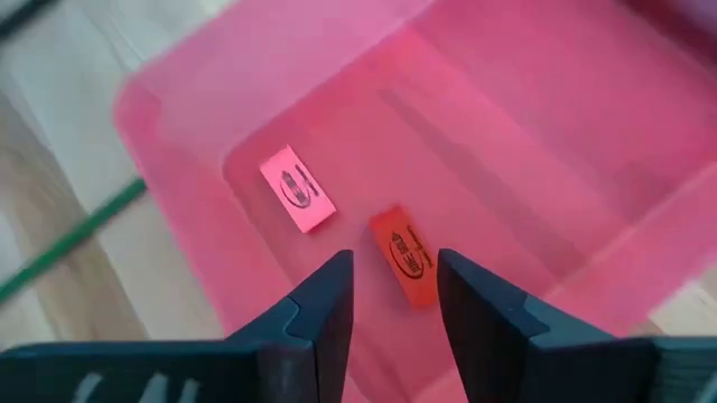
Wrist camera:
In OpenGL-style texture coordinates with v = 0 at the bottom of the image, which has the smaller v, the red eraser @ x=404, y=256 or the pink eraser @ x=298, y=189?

The red eraser

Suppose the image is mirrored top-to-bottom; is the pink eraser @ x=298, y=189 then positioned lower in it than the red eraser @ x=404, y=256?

Yes

